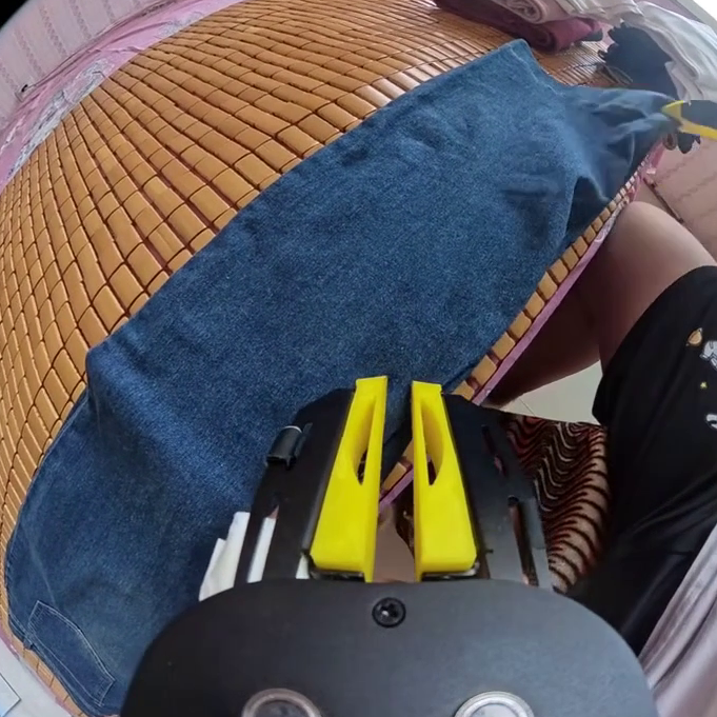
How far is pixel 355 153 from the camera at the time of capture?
0.775 feet

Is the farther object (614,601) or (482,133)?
(482,133)

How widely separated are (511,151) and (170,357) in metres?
0.369

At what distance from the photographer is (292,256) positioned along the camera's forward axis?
21.3 cm

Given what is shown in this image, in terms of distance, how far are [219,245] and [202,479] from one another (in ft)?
0.570

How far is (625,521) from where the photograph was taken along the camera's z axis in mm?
166

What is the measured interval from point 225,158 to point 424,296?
0.250m

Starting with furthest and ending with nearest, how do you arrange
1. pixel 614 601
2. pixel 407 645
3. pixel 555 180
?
pixel 555 180 → pixel 614 601 → pixel 407 645

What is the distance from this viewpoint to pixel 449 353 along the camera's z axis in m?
0.207

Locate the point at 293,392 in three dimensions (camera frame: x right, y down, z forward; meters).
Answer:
(-0.044, 0.022, 0.196)

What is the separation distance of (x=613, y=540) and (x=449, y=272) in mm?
289

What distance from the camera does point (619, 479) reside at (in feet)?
0.621

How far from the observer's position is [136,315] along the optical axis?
20.4 centimetres

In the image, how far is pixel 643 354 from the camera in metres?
0.203

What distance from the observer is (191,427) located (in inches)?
7.40

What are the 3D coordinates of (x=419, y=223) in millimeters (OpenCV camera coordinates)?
(46, -108, 220)

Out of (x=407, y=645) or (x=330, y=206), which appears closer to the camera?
(x=407, y=645)

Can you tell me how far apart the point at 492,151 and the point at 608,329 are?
24.3 centimetres

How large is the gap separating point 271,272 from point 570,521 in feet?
1.147

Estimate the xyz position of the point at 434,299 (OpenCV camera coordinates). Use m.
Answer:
(0.055, -0.044, 0.210)

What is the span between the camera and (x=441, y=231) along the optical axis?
0.723 ft

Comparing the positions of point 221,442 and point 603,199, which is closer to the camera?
point 221,442

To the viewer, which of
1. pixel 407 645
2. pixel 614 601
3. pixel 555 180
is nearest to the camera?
pixel 407 645
